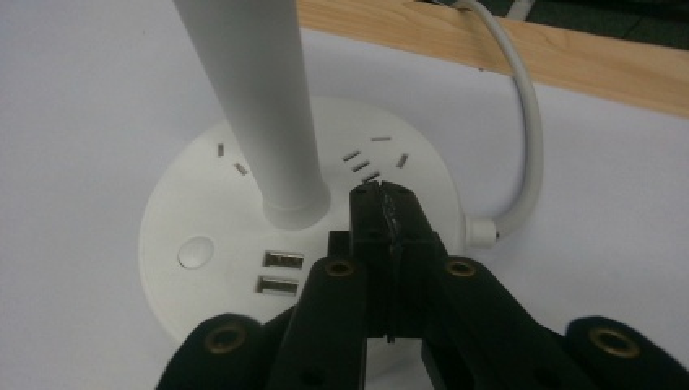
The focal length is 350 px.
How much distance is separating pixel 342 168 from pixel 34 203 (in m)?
0.155

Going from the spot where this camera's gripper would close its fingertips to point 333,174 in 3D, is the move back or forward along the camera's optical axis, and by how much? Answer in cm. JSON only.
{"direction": "forward", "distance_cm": 2.0}

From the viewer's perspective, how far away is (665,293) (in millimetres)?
131

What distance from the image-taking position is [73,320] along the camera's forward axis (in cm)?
13.7

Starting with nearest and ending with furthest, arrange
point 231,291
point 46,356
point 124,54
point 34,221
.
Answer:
point 231,291 < point 46,356 < point 34,221 < point 124,54

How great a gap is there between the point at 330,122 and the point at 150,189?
9.6cm

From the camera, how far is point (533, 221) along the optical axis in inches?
5.93

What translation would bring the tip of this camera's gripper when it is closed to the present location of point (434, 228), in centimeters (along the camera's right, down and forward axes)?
(2.0, 0.4, 0.2)

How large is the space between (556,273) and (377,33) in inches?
8.35

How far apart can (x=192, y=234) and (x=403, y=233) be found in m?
0.079

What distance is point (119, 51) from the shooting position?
0.241m

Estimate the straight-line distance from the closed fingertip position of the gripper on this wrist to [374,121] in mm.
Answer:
52

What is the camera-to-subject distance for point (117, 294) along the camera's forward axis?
0.143m

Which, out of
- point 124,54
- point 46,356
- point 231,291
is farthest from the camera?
point 124,54

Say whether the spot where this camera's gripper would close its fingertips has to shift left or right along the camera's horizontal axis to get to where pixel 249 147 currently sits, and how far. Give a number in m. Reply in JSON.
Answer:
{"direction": "left", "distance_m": 0.034}

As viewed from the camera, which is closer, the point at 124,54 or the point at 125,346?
the point at 125,346

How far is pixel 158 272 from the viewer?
11.5cm

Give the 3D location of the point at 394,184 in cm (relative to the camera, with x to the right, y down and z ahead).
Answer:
(1.8, -0.4, 12.8)

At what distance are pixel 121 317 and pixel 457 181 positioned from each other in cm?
15.3

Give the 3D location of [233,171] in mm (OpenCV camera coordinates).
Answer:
(-43, -9, 136)

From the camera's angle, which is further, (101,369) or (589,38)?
(589,38)

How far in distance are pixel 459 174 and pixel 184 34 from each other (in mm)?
212

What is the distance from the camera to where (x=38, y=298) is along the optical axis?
0.143 m

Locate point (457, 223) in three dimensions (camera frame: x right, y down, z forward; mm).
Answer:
(38, 10, 119)

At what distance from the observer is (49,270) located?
0.493 ft

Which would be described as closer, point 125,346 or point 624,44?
point 125,346

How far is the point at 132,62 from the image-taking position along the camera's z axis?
9.13 inches
